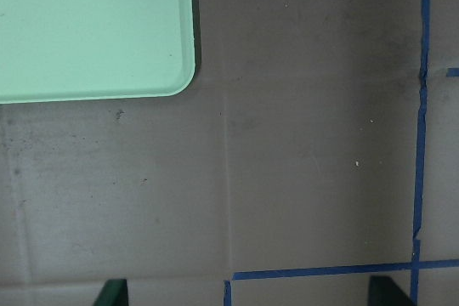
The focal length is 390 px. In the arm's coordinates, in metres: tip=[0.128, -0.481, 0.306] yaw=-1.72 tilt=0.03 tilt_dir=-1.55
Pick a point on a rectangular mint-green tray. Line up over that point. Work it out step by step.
Rectangular mint-green tray: pixel (51, 20)
Where the gripper would land: (220, 169)
Gap right in the picture ~ -0.182 m
Gap up in the picture ~ 0.172 m
Picture right, in the arm's axes = (cos(yaw), sin(yaw)) = (cos(-1.72), sin(-1.72)) = (-0.149, -0.989)
Picture up, in the arm's axes = (-sin(yaw), cos(yaw)) = (0.989, -0.149)
Move = gap right * picture right + gap up * picture up = -0.182 * (-0.149, -0.989) + 0.172 * (0.989, -0.149) = (0.197, 0.154) m
Target = tip + move = (0.128, -0.481) + (0.197, 0.154) = (0.325, -0.327) m
Distance to move = sqrt(0.197**2 + 0.154**2) = 0.250 m
Lined up before moving (within 0.02 m)? 0.250 >= 0.02, so no
